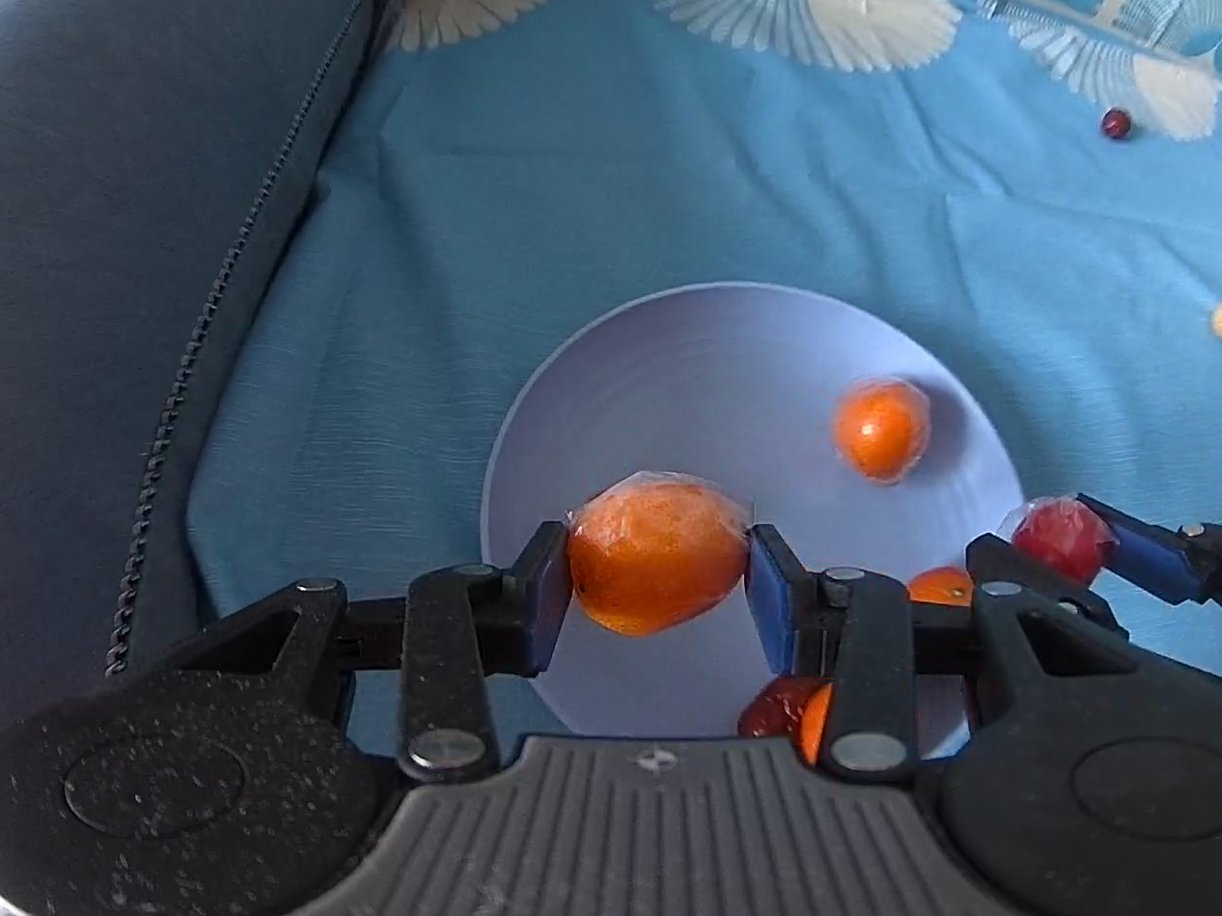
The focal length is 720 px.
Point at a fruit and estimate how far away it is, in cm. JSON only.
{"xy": [883, 416], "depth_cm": 25.2}
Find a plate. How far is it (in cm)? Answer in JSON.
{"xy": [717, 381], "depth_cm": 28.1}
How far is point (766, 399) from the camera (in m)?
0.281
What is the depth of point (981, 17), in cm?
48.7
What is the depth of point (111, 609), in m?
0.162
